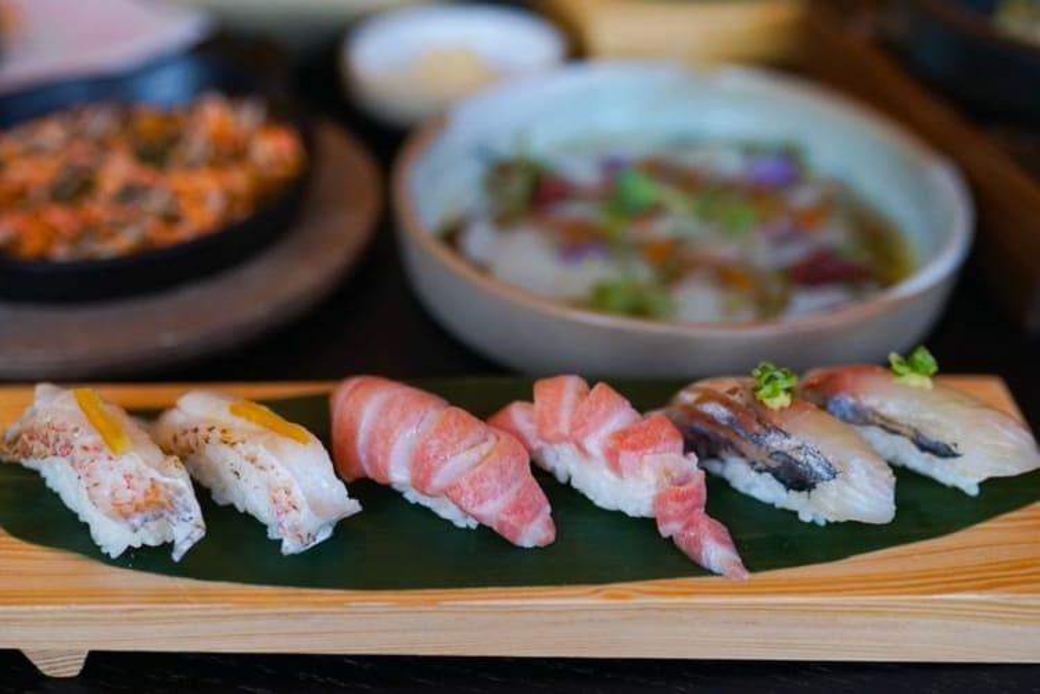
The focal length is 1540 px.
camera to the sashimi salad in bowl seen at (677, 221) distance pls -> approx. 59.9 cm
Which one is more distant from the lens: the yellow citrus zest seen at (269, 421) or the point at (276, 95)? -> the point at (276, 95)
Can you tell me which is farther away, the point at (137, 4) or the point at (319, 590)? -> the point at (137, 4)
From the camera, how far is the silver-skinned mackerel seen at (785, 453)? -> approx. 42.5 cm
